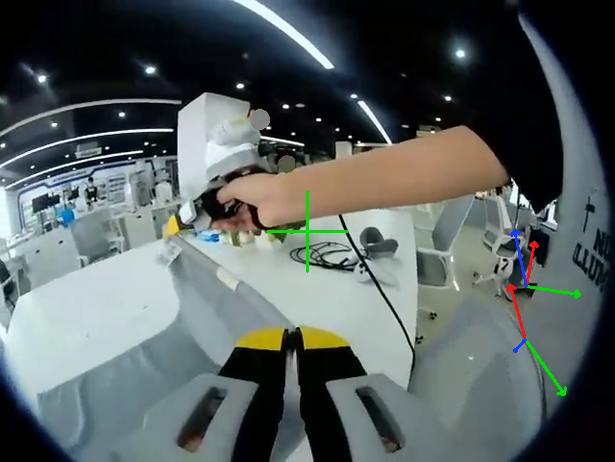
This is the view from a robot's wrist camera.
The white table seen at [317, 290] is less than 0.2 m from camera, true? No.
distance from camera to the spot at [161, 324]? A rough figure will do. About 0.4 m.
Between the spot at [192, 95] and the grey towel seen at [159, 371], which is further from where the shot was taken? The spot at [192, 95].
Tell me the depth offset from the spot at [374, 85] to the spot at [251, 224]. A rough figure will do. About -2.6 m.
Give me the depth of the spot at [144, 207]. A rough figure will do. About 2.2 m.
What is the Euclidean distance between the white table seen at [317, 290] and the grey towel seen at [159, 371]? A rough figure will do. About 0.4 m.
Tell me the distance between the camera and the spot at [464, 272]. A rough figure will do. About 2.0 m.
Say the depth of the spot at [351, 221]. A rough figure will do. About 1.3 m.
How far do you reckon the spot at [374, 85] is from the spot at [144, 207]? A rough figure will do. About 4.3 m.
